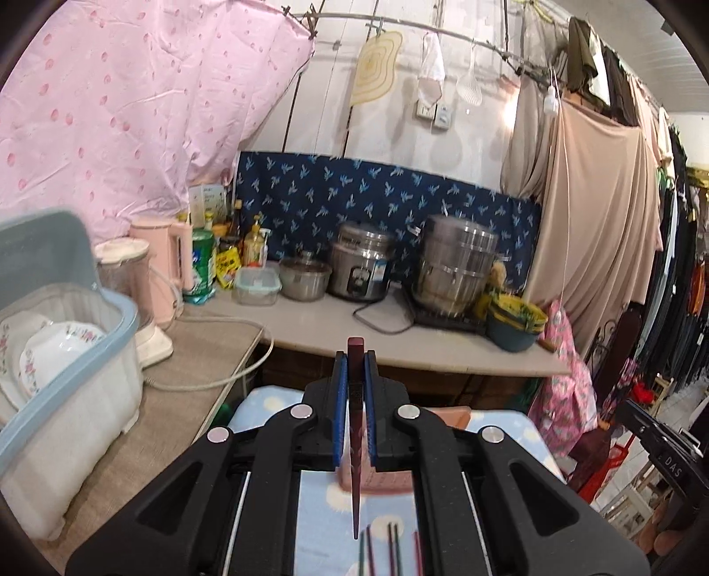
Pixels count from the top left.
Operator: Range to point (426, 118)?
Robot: Approximately 1.106m.
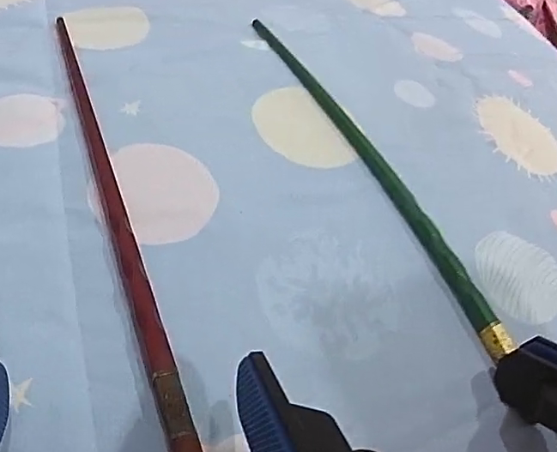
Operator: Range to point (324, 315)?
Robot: Approximately 0.172m.
